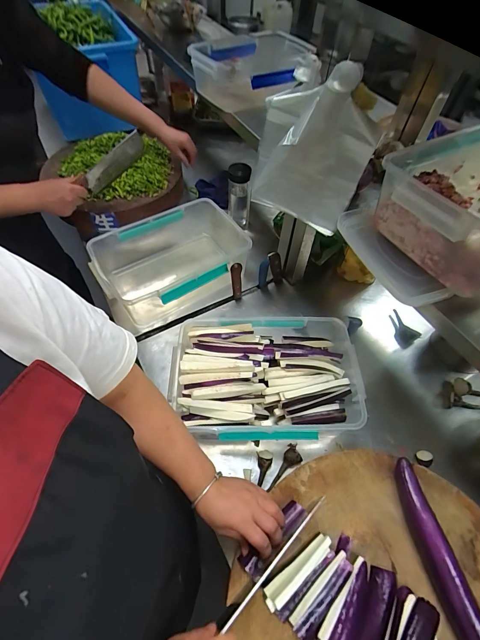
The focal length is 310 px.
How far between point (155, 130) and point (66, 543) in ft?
3.624

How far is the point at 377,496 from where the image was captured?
1.790ft

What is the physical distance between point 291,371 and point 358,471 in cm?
22.1

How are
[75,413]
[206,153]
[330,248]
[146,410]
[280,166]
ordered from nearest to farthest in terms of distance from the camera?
[75,413], [146,410], [280,166], [330,248], [206,153]

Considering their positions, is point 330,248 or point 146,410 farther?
point 330,248

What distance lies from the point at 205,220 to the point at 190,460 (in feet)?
2.362

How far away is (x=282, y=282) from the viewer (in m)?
0.951

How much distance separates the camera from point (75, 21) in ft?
3.818

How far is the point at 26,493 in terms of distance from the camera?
0.183 m

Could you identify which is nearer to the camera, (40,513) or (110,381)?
(40,513)

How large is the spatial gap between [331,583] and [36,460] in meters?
0.480

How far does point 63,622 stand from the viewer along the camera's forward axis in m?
0.177

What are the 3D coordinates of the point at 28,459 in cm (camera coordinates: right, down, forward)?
(-12.9, 8.5, 19.0)

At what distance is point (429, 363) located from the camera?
2.548 feet

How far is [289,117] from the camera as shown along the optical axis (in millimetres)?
558

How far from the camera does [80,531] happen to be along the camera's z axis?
0.199 metres

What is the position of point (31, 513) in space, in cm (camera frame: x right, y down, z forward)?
(-12.2, 11.3, 18.2)

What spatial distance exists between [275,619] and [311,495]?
0.172 metres

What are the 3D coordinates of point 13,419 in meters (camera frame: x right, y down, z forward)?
(-0.140, 0.062, 0.193)

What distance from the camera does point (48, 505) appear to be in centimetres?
19.3

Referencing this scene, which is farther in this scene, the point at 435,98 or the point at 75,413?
the point at 435,98

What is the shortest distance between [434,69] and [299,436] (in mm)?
747

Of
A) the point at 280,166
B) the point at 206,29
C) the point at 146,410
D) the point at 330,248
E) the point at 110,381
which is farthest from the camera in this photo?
the point at 206,29
